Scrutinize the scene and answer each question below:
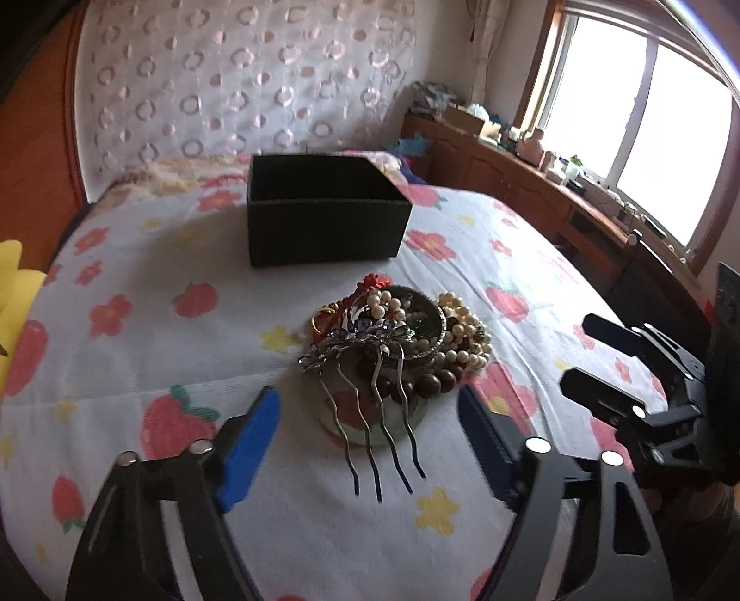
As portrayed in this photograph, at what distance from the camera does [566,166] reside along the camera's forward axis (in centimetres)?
119.6

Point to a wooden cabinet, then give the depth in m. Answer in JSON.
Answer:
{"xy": [532, 185], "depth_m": 1.160}

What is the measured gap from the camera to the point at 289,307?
191 mm

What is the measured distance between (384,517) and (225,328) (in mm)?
145

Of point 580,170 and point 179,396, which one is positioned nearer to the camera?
point 179,396

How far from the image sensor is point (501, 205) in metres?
0.448

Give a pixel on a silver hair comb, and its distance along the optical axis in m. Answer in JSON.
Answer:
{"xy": [367, 334], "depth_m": 0.152}

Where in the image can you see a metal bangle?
(416, 324)

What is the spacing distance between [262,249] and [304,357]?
0.097 m

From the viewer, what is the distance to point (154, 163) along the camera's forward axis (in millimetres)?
860

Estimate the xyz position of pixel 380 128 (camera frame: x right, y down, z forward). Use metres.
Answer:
(0.087, -1.425, 1.849)

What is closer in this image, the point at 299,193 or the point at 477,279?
the point at 477,279

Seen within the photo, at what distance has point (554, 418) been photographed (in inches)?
6.56

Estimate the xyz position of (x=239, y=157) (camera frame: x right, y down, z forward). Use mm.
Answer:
(-608, -734, 1087)

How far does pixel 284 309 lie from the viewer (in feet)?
0.618

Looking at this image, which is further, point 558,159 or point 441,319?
point 558,159

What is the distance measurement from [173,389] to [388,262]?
19.6cm

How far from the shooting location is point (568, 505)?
11.8cm

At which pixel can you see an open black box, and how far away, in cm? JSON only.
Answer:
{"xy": [324, 222], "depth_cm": 19.9}

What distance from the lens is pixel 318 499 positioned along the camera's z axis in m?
0.113

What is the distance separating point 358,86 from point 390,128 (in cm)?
45.0
